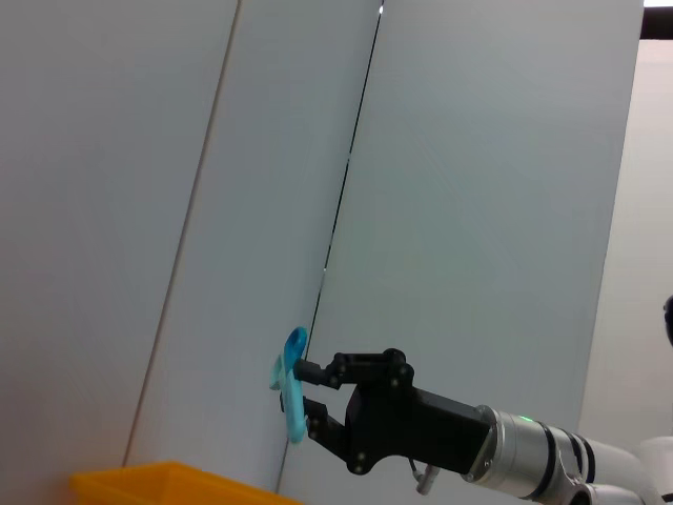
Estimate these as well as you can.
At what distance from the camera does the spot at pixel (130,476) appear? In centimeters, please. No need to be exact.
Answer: 58 cm.
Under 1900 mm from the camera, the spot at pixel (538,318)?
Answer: Yes.
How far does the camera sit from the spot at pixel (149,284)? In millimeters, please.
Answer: 594 mm.
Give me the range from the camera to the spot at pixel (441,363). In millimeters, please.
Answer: 899 mm.
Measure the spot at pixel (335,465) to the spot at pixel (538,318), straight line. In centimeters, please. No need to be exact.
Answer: 35 cm.
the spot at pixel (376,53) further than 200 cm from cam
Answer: No.
